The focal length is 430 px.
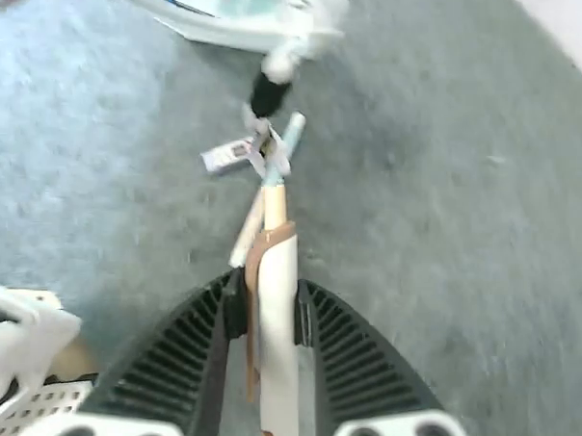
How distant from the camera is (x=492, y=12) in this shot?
0.457 metres

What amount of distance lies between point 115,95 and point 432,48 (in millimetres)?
309

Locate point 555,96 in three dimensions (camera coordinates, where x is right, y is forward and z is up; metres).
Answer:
(0.265, 0.431, 0.122)

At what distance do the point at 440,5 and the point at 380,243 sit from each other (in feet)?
0.899

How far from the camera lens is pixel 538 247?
0.378 m

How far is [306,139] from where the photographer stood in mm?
393

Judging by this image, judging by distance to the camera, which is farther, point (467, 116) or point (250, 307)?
point (467, 116)

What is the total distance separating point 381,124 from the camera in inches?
15.94

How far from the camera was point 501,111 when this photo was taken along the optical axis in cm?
42.1

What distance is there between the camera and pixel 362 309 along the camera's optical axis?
0.347 metres

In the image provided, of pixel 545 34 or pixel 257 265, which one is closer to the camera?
pixel 257 265

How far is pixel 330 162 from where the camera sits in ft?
1.271

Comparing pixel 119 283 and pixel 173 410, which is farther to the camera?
pixel 119 283

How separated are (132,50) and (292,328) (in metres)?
0.367

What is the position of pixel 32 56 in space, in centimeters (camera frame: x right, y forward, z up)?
(-23.2, 39.6, 14.6)

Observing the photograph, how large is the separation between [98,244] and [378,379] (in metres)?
0.308

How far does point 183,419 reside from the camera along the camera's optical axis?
8.2 cm

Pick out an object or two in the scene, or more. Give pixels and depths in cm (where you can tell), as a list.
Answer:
- loose stationery (264, 145)
- white pen (275, 266): 12.5 cm
